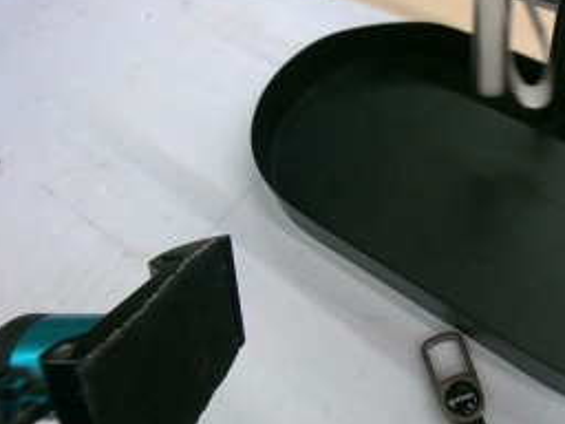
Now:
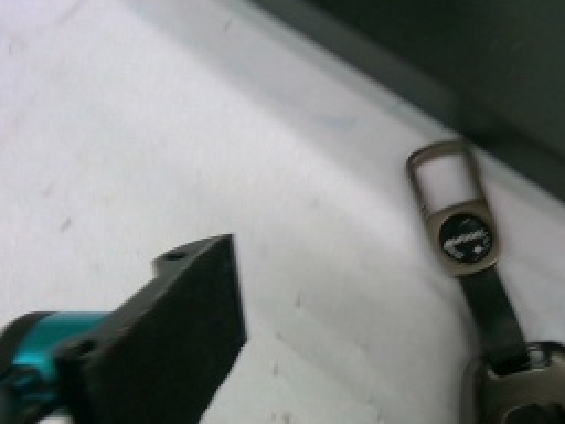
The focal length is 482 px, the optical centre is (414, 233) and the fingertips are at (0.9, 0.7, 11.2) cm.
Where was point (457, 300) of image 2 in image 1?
out of view
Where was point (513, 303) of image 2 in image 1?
out of view
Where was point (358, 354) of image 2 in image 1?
out of view
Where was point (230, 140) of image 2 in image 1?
[302, 331]
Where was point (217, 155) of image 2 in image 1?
[293, 342]
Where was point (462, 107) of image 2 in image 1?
[452, 312]
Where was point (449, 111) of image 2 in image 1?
[445, 314]
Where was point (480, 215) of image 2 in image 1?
[470, 382]
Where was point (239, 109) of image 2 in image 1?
[308, 310]
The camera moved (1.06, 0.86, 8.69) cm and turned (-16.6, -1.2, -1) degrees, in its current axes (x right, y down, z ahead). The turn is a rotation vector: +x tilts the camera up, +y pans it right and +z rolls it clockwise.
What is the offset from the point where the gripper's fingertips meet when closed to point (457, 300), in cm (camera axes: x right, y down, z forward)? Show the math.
Match in image 1: out of view, so can't triangulate
Depth by eye ≈ 14.5 cm
Right of the camera = (x - centre x) * depth / focal length = (457 - 414) * 14.5 / 482 = 1.3 cm
Down from the camera = (y - centre y) * depth / focal length = (300 - 233) * 14.5 / 482 = 2.0 cm
Offset = (right, down, depth) - fingertips = (1.3, 2.0, 14.5) - (0.9, 0.7, 11.2) = (0.4, 1.3, 3.3) cm
Between the fingers? no
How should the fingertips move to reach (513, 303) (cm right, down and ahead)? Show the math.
Match in image 1: out of view, so can't triangulate
Depth by eye ≈ 14.4 cm
Right of the camera = (x - centre x) * depth / focal length = (513 - 414) * 14.4 / 482 = 3.0 cm
Down from the camera = (y - centre y) * depth / focal length = (303 - 233) * 14.4 / 482 = 2.1 cm
Offset = (right, down, depth) - fingertips = (3.0, 2.1, 14.4) - (0.9, 0.7, 11.2) = (2.1, 1.4, 3.2) cm
Between the fingers? no
